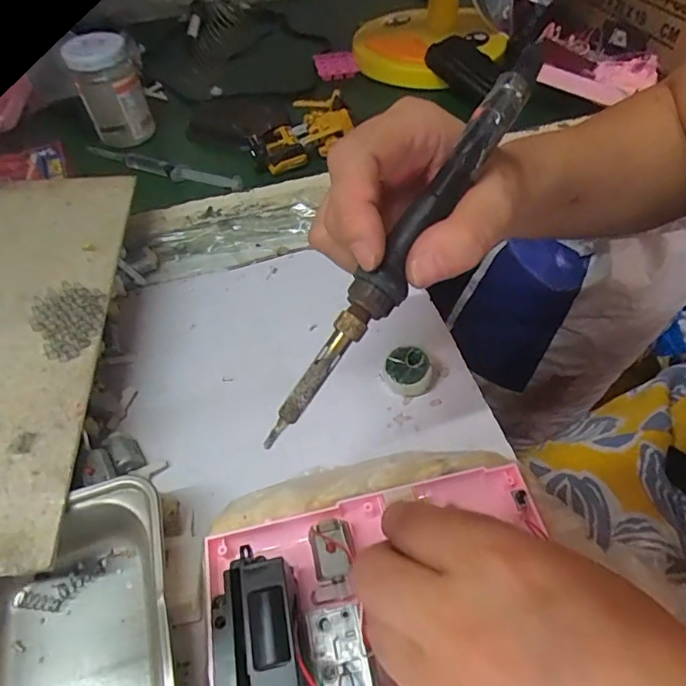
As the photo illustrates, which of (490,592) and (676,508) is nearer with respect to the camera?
(490,592)

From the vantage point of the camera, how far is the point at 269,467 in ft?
1.005

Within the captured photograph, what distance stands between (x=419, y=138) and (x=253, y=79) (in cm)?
56.4

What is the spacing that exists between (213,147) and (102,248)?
0.847 ft

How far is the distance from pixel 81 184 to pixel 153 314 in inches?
4.93

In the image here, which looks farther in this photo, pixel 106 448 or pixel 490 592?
pixel 106 448

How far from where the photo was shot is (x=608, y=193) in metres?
0.299

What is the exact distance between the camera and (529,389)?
706 millimetres

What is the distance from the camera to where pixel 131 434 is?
32.5cm

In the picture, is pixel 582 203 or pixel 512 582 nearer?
pixel 512 582

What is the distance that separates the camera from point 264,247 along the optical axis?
42.5 cm

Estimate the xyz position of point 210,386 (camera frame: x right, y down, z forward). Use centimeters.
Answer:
(-9.5, 3.1, 34.7)

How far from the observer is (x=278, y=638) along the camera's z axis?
0.192 metres

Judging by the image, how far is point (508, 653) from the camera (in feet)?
0.464

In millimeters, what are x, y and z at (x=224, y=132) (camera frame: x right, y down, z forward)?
(-130, -230, 527)

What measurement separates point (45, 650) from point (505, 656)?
0.236 metres

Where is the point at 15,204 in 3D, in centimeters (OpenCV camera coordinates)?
(-25.1, -10.6, 37.0)

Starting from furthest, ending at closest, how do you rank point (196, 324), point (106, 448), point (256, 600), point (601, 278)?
1. point (601, 278)
2. point (196, 324)
3. point (106, 448)
4. point (256, 600)

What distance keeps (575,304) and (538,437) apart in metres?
0.319

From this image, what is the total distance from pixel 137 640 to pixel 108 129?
1.677 ft

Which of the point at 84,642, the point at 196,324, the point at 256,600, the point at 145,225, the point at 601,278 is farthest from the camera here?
the point at 601,278

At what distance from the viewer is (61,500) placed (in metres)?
0.253

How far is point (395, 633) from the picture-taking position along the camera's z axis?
16.4 centimetres
